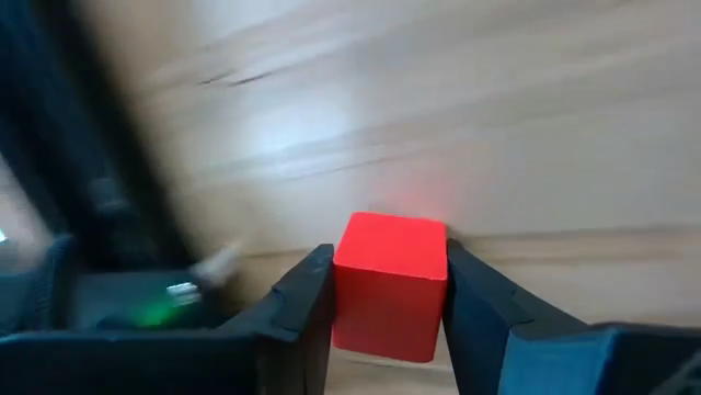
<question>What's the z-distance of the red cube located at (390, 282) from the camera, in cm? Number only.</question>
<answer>8.5</answer>
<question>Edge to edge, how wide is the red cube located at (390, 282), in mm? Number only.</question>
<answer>27</answer>
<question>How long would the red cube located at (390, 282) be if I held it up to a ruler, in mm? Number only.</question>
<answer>39</answer>
